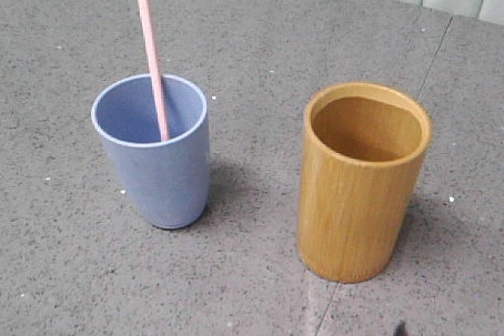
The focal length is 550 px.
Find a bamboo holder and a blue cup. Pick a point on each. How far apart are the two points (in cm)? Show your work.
Bamboo holder: pixel (366, 132), depth ~ 39.6 cm
Blue cup: pixel (164, 175), depth ~ 38.5 cm
Gap in the image plane ~ 14.7 cm
Depth gap = 39.6 - 38.5 = 1.1 cm
Distance = sqrt(gap in the image plane**2 + depth gap**2) = sqrt(14.7**2 + 1.1**2) = 14.7 cm
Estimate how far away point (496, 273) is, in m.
0.44
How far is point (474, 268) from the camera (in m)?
0.44
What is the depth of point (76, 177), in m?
0.48
